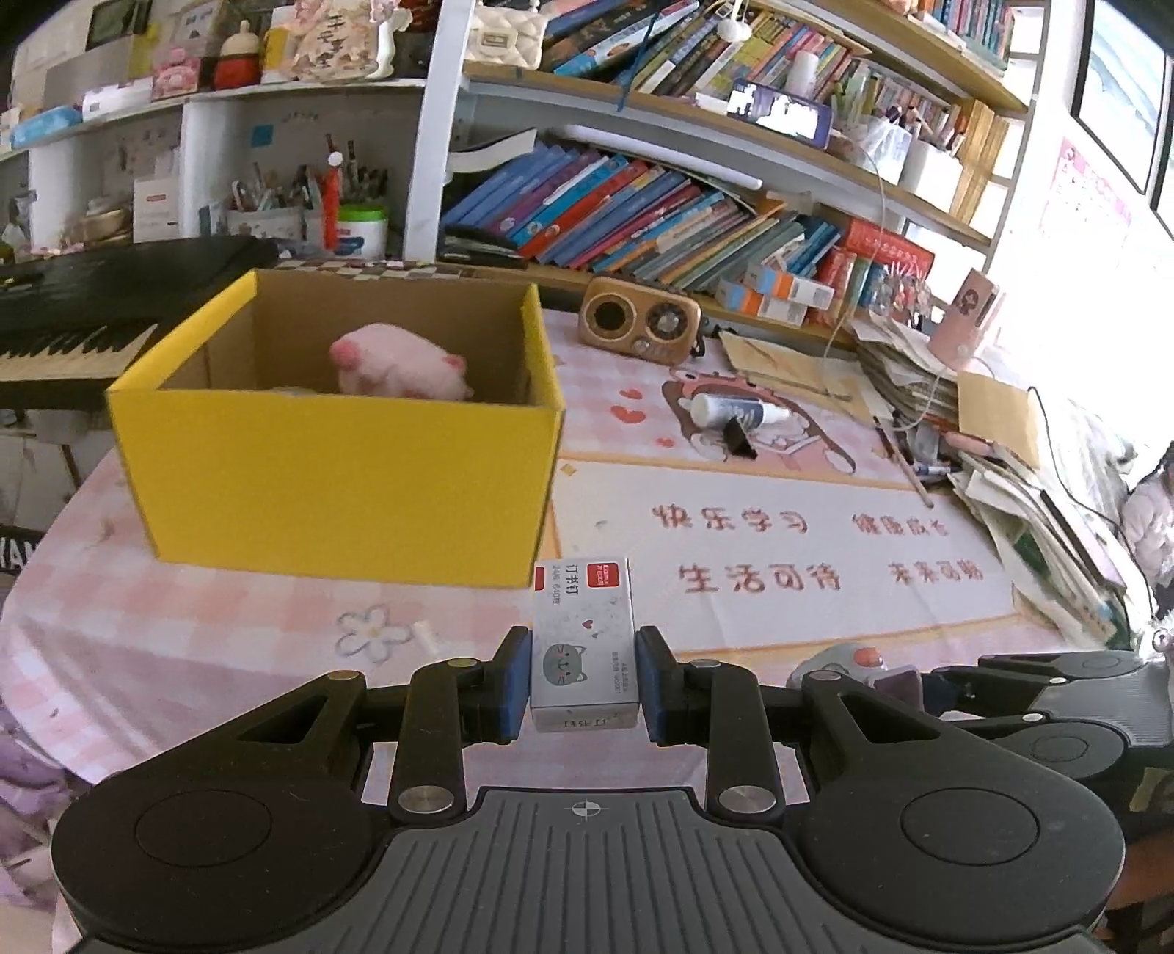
Query: Moving the brown retro radio toward the yellow cardboard box at (246, 475): up or down, as seen in the picture?
Result: down
Query: Answer right or left: where is the yellow cardboard box at (246, 475) relative to the brown retro radio in the photo?
Result: left
Query: If the pink plush toy were picked up and set down at the brown retro radio, which way would it have moved across the image: left or right?
Result: right
Query: Suppose the pink plush toy doesn't move. Would the brown retro radio have to travel farther from the camera or closer to the camera to reach it?
Result: closer
